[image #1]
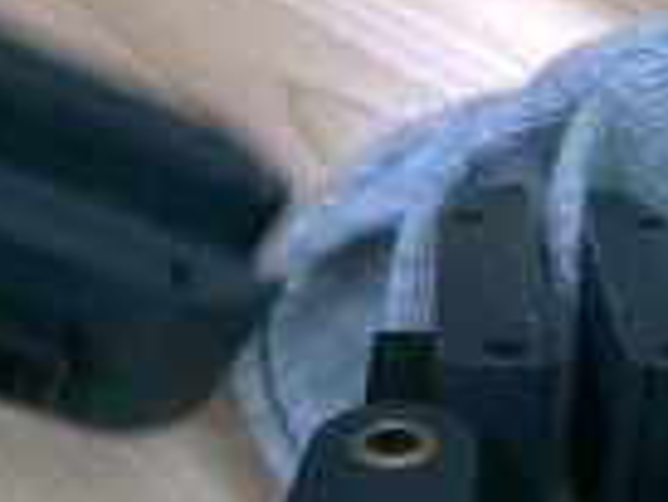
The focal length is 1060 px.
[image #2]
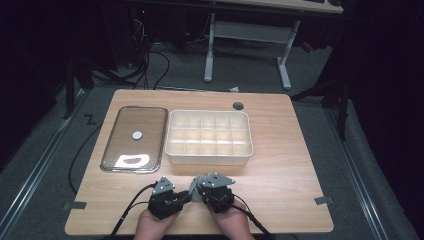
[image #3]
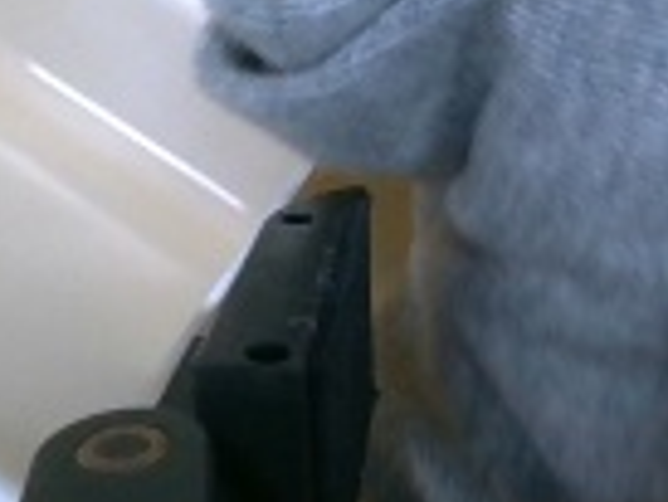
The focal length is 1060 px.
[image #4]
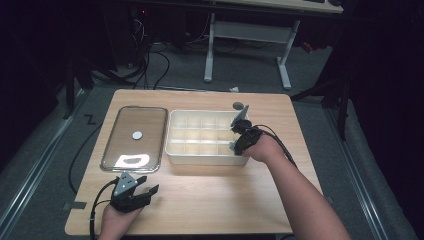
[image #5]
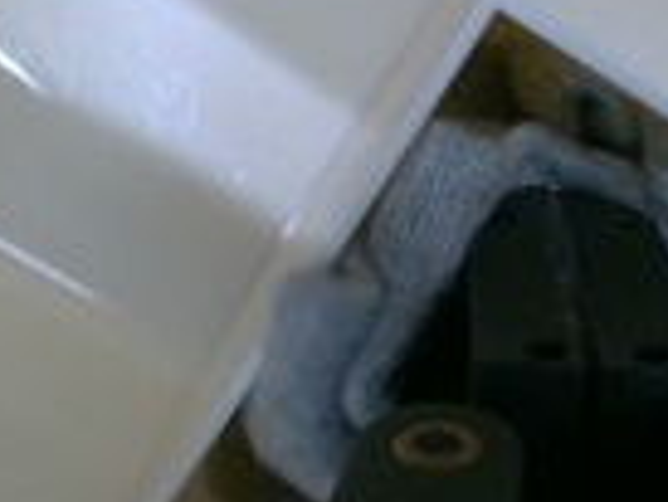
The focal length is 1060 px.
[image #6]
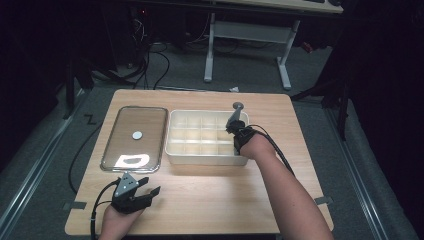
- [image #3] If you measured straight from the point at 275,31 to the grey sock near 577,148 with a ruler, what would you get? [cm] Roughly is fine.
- roughly 3 cm
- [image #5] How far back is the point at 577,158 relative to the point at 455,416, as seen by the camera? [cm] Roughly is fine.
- roughly 2 cm
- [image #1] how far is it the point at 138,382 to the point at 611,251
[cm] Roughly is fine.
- roughly 5 cm
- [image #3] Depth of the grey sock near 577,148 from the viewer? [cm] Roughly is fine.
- roughly 8 cm
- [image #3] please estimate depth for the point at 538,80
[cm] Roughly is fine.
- roughly 8 cm
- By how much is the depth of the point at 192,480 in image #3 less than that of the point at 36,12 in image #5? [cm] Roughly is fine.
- 6 cm
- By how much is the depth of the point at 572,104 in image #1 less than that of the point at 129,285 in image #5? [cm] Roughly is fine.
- 4 cm
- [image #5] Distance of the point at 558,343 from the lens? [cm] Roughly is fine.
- roughly 8 cm
